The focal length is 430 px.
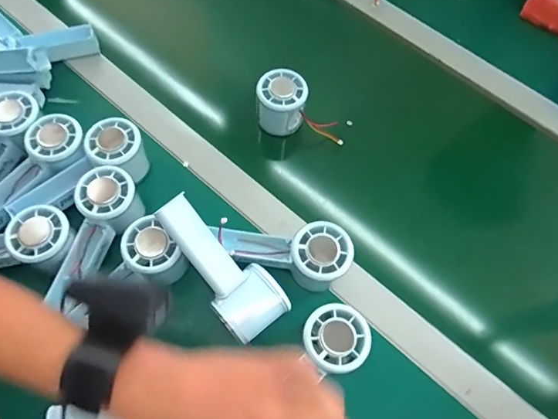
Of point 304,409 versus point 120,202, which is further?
point 120,202

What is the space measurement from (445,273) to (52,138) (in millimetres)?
956

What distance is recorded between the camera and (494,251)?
102.2cm

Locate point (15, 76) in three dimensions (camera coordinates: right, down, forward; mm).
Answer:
(-314, -158, 511)

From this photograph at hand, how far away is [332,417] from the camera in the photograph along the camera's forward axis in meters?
0.291

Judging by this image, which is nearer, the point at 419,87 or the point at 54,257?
the point at 54,257

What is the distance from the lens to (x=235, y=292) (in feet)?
1.295

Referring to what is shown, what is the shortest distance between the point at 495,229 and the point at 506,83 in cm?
52.5

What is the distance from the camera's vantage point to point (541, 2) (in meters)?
0.607

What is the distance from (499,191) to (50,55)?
3.161 ft

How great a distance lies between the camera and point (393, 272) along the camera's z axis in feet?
3.886

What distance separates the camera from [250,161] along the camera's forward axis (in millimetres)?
1978

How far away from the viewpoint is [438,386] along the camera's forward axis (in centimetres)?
42.0

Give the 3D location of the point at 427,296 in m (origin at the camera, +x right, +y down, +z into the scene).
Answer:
(0.376, 0.219, 1.104)

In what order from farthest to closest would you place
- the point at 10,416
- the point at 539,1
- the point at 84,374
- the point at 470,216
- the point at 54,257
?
the point at 470,216
the point at 539,1
the point at 54,257
the point at 10,416
the point at 84,374

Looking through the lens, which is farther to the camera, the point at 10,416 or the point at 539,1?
the point at 539,1

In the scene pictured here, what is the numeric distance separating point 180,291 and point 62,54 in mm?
351

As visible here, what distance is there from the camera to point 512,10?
0.667m

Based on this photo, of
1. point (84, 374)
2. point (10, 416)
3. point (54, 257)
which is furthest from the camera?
point (54, 257)

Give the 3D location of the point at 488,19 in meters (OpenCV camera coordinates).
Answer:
(0.317, -0.287, 0.661)

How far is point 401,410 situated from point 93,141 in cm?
40.7

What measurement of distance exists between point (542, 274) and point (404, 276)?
331 millimetres

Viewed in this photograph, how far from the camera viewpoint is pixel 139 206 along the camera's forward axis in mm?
433
